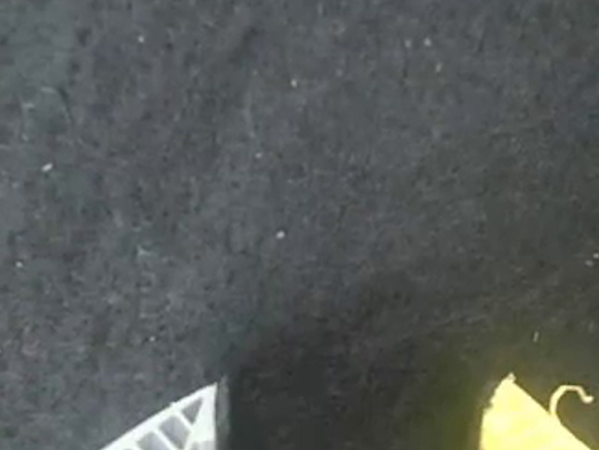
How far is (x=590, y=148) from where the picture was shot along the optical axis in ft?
0.392

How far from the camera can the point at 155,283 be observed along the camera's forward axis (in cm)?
12.1

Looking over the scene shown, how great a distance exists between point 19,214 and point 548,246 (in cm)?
7.5

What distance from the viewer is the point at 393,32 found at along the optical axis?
116 millimetres

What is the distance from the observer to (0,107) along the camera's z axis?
0.116 m

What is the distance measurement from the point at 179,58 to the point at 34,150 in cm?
2.4

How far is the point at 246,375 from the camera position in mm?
124

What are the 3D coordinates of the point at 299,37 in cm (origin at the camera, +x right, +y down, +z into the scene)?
(0.0, -2.5, 11.5)

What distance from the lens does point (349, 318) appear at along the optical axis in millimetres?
122

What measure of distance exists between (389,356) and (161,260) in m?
0.036

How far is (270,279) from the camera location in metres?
0.121

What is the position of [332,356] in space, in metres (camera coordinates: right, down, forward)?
(0.005, 0.020, 0.123)

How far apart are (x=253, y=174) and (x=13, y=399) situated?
4.9 centimetres

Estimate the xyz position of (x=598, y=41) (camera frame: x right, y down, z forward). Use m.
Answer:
(0.041, -0.025, 0.117)

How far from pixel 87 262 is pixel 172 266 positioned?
0.012 metres

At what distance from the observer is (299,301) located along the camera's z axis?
0.399 ft

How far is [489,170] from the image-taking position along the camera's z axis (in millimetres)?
119
